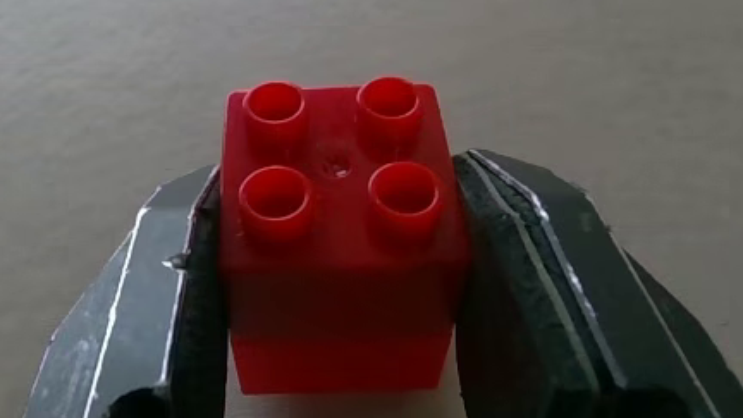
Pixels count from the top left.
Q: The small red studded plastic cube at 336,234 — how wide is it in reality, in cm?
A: Roughly 2.9 centimeters.
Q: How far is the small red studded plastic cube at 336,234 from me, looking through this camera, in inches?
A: The depth is 3.1 inches.
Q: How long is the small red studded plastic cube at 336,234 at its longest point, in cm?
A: I'd guess 4.3 centimeters.
